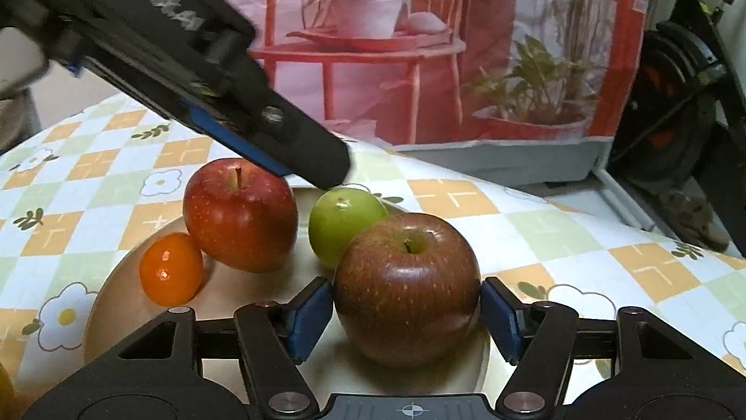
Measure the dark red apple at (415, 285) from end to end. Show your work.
Actual size ≈ 5.5 cm
Edge pixels: (341, 323), (475, 256)
Size in pixels = √((475 − 341)² + (323 − 256)²) = 150 px
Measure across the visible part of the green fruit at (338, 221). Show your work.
Actual size ≈ 4.1 cm
Edge pixels: (312, 248), (367, 192)
Size in pixels = √((367 − 312)² + (248 − 192)²) = 78 px
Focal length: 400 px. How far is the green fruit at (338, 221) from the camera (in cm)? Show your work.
Distance = focal length × actual size / size in pixels = 400 × 4.1 / 78 = 21.0 cm
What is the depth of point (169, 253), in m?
0.177
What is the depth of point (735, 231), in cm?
74.2
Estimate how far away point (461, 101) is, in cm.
89.9
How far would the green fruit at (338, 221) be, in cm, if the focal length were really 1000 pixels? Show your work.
Distance = focal length × actual size / size in pixels = 1000 × 4.1 / 78 = 52.6 cm
